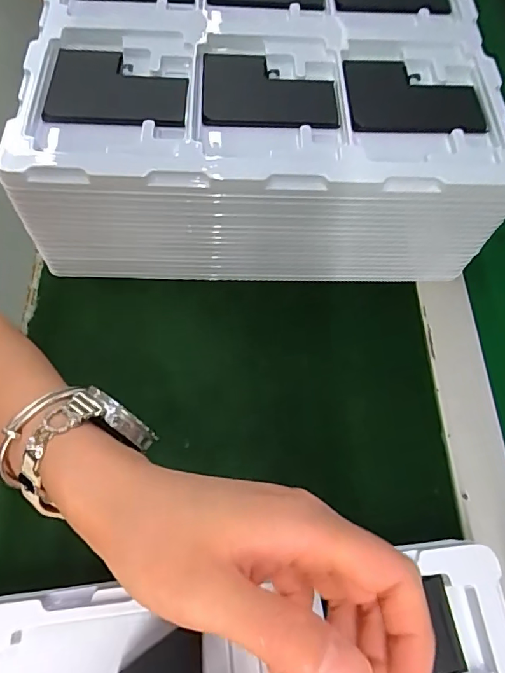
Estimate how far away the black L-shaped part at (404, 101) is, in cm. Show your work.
Endpoints: (347, 97), (478, 98)
Physical size: about 9.0 cm
Apparent size = sqrt((478 - 347)^2 + (98 - 97)^2) = 131 px
Focal length: about 480 px
Depth = focal length * physical size / apparent size = 480 * 9.0 / 131 = 33.0 cm
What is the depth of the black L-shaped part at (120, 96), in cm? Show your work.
Endpoints: (49, 86), (187, 91)
Physical size: about 9.3 cm
Apparent size = sqrt((187 - 49)^2 + (91 - 86)^2) = 138 px
Depth = focal length * physical size / apparent size = 480 * 9.3 / 138 = 32.3 cm
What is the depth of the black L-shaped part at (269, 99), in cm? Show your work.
Endpoints: (202, 89), (335, 94)
Physical size: about 9.0 cm
Apparent size = sqrt((335 - 202)^2 + (94 - 89)^2) = 133 px
Depth = focal length * physical size / apparent size = 480 * 9.0 / 133 = 32.5 cm
